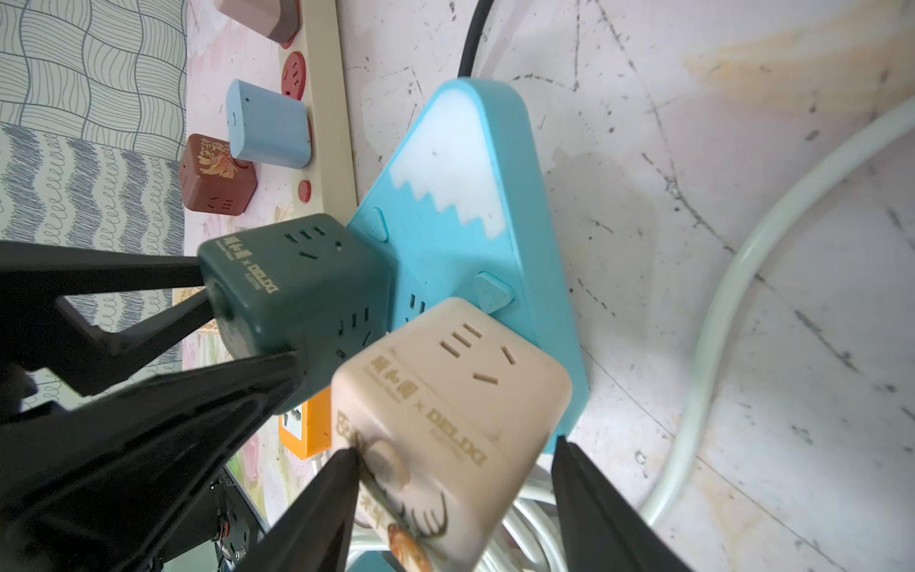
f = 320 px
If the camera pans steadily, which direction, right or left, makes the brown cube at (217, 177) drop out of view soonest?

Right.

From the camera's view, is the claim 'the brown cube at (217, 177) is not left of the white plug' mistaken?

Yes.

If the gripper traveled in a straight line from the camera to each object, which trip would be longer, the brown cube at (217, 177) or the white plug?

The brown cube.

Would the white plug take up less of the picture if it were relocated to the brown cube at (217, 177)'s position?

Yes.

